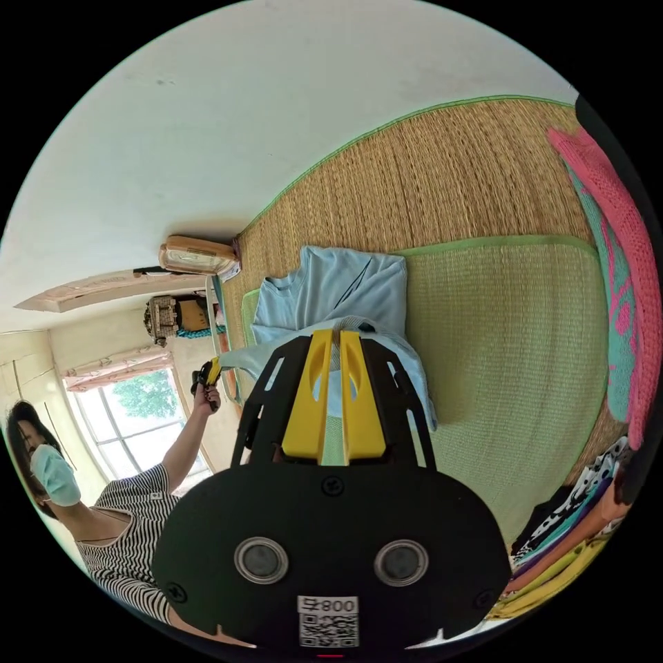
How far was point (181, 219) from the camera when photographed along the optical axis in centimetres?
47.1

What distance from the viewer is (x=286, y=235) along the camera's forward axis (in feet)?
1.71

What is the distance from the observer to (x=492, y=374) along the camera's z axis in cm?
24.2

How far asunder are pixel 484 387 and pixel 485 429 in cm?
8.5

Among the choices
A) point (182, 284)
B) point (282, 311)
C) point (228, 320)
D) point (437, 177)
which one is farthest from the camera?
point (182, 284)

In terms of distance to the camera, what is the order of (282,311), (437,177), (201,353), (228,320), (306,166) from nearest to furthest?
(437,177), (306,166), (282,311), (228,320), (201,353)

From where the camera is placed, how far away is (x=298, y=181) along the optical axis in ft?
1.42

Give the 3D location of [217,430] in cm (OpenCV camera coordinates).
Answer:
(-207.5, 167.5, 283.5)

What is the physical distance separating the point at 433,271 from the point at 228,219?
2.345 feet

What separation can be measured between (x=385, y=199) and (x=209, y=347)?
10.640 ft

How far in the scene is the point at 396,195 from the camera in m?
0.29

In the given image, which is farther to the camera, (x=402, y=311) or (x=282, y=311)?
(x=282, y=311)

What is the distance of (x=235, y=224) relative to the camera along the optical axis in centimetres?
63.5

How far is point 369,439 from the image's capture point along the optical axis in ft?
0.20

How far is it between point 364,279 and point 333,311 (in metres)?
0.11

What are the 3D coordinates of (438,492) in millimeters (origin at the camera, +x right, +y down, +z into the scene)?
(31, 46, 40)

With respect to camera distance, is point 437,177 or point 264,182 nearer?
point 437,177

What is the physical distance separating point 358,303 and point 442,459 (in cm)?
38.0

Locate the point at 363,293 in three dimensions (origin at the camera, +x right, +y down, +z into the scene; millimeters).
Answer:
(57, -83, 372)

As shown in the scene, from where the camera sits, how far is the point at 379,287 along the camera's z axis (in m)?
0.34

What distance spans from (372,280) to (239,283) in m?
0.73

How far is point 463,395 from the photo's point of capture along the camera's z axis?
0.28 metres

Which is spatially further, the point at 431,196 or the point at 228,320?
the point at 228,320
